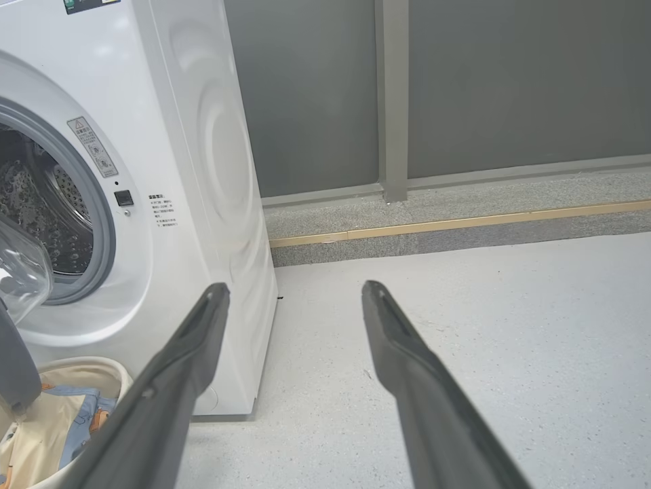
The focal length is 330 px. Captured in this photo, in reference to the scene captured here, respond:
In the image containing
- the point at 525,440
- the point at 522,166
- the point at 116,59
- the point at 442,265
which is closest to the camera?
the point at 116,59

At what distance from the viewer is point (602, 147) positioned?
1.37m

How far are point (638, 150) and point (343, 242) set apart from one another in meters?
1.28

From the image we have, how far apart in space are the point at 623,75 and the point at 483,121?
54.4 cm

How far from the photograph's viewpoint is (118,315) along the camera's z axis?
0.55m

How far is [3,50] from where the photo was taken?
1.165ft

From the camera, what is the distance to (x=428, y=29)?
1.15 metres

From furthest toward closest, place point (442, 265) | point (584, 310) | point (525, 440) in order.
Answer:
point (442, 265) > point (584, 310) > point (525, 440)

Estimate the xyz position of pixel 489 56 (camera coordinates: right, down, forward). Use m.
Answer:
(0.578, -0.661, 1.202)

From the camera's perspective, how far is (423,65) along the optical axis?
118.9 cm

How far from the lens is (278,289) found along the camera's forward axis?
1.07 meters

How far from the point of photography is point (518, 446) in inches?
21.99

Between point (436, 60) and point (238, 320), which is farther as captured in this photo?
point (436, 60)

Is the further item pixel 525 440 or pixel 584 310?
pixel 584 310

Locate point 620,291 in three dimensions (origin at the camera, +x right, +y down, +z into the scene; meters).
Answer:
(0.762, 0.122, 0.900)

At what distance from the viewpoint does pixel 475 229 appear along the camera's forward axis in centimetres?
116.7

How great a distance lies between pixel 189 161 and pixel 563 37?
1412mm

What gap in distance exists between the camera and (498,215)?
1.15 meters

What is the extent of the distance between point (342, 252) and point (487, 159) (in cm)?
70.0

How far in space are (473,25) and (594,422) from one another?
1201 millimetres

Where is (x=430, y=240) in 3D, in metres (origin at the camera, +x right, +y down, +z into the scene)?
(0.358, -0.013, 1.180)

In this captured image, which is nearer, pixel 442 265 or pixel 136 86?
pixel 136 86

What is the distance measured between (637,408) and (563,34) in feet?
4.00
